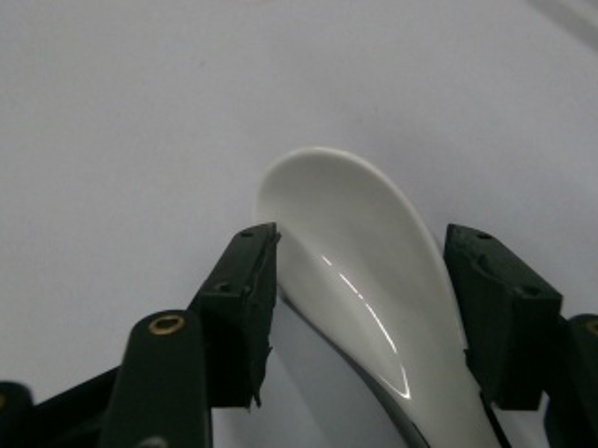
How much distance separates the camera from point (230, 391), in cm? 7.0
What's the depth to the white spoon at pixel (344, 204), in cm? 9.7
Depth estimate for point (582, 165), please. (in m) 0.115
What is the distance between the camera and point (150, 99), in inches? 5.6
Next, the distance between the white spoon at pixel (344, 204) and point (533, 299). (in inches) 1.8
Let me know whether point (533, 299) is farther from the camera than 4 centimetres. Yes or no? Yes
